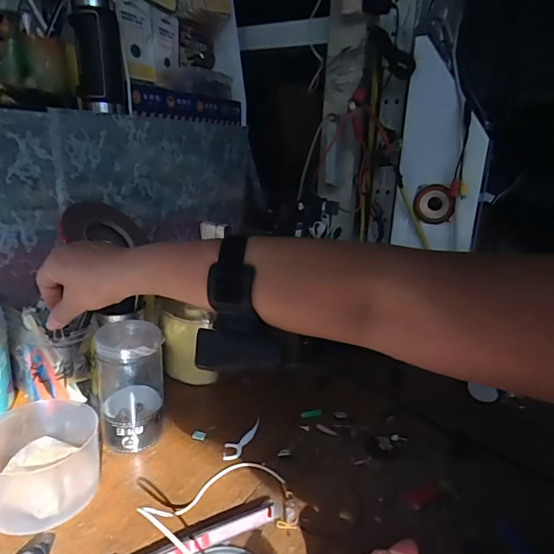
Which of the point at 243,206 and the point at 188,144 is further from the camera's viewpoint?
the point at 243,206

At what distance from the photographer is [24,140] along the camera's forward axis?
20.73 inches

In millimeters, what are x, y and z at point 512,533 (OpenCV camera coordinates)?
(197, 215, 350)

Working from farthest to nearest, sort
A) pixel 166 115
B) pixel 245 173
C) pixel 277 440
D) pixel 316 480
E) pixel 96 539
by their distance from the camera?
pixel 245 173 > pixel 166 115 > pixel 277 440 > pixel 316 480 > pixel 96 539

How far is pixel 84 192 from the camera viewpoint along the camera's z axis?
613 mm

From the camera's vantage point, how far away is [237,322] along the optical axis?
12.98 inches

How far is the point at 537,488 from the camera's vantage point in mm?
387

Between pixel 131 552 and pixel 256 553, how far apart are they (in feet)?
0.32

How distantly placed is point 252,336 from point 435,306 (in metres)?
0.14

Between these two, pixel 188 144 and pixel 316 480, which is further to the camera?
pixel 188 144

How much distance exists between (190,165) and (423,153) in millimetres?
528

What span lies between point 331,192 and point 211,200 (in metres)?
0.25

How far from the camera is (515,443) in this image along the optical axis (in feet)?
1.46

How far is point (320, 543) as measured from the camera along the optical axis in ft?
1.13

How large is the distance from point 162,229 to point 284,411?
40.9 cm

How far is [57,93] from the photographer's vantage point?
604mm

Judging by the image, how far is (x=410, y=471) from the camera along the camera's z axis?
1.377ft

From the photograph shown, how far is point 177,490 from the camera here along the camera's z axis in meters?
0.39

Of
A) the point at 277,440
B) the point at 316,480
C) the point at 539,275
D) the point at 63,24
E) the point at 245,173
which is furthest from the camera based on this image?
the point at 245,173

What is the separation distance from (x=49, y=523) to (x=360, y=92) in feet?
2.51

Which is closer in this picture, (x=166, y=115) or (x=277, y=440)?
(x=277, y=440)

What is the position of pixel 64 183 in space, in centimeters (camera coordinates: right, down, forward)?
(-29.7, -13.0, 58.3)

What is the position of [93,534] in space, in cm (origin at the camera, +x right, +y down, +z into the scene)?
(-15.1, 21.2, 34.4)
